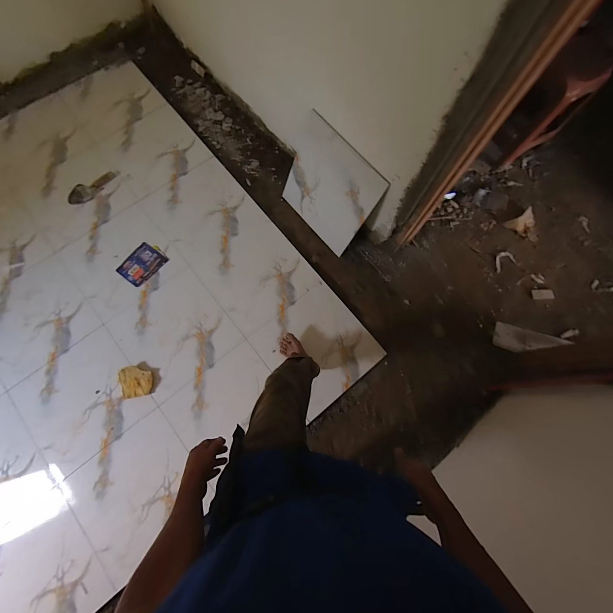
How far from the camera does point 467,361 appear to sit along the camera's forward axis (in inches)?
55.84

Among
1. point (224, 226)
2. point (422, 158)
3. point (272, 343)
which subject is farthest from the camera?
point (224, 226)

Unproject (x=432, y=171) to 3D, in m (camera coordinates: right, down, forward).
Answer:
(0.439, -0.469, 1.018)

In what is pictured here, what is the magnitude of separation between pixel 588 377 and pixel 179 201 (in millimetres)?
1960

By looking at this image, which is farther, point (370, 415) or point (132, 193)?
point (132, 193)

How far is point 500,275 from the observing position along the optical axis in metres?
1.586

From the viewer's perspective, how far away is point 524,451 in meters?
1.148

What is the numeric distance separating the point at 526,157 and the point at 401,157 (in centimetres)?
117.3

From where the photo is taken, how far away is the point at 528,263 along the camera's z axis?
62.38 inches

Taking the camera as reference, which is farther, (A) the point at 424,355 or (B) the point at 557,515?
(A) the point at 424,355

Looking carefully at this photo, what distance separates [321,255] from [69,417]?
1425 millimetres

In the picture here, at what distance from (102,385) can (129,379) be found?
16.8cm

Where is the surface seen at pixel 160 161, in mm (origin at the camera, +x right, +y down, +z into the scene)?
(-846, -842, 1693)

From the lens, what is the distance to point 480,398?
1.353m

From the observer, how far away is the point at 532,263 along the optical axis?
1585mm

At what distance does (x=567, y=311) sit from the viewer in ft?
5.084

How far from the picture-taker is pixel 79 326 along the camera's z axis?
1.428 m

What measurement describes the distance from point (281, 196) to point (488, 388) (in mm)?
1448

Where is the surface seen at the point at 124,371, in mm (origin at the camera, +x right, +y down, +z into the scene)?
(-822, 294, 1318)

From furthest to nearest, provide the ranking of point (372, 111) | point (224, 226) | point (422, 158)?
1. point (224, 226)
2. point (372, 111)
3. point (422, 158)

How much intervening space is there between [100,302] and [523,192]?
2.396 meters

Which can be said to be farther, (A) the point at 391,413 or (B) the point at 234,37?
(B) the point at 234,37

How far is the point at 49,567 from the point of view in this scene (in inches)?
44.88
